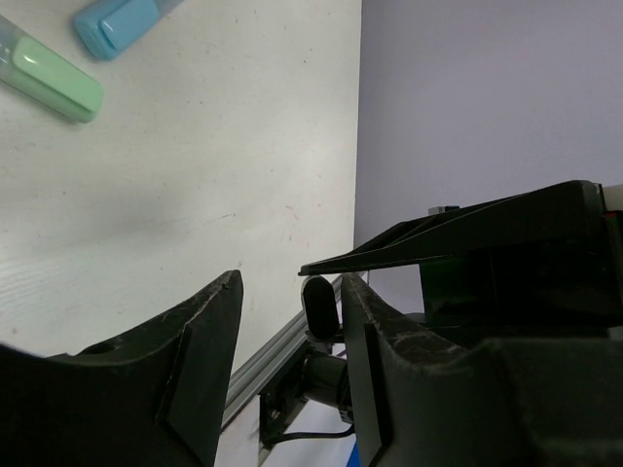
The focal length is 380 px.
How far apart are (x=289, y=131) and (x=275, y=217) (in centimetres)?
9.3

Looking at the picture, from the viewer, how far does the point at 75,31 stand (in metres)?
0.192

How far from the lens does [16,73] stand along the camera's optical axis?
0.527 ft

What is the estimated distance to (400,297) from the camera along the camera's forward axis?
0.744m

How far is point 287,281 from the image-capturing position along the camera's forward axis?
0.451 metres

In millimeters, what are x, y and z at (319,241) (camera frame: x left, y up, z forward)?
(-21, -6, 525)

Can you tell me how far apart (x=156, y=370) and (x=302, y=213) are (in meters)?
0.399

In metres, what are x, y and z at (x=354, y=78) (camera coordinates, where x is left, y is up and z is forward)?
(-0.076, 0.238, 0.569)

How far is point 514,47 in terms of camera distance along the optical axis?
0.552 meters

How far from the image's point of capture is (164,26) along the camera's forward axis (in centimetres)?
24.2

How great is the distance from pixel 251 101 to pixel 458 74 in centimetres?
40.4

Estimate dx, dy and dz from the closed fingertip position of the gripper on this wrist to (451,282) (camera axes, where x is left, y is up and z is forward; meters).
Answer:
(-0.083, -0.007, 0.052)

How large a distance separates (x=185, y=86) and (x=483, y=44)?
0.498m

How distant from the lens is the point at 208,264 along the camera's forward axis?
1.034 ft

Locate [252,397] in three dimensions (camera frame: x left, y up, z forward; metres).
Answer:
(0.054, -0.167, 0.397)

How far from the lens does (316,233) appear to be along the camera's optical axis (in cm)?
51.1

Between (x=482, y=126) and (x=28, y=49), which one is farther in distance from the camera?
(x=482, y=126)

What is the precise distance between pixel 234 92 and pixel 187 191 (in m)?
0.096

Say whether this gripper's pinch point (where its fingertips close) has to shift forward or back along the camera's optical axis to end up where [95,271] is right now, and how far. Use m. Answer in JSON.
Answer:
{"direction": "forward", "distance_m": 0.072}

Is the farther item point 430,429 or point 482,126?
point 482,126

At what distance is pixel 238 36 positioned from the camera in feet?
1.018

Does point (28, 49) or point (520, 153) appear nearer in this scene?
point (28, 49)

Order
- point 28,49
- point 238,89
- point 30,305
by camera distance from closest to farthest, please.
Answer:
point 28,49, point 30,305, point 238,89

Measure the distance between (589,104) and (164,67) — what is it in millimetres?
577

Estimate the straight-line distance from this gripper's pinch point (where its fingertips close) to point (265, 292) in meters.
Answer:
0.263

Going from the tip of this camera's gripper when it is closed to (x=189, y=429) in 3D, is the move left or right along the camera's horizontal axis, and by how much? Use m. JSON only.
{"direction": "left", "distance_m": 0.021}

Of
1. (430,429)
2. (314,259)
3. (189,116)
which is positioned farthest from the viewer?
(314,259)
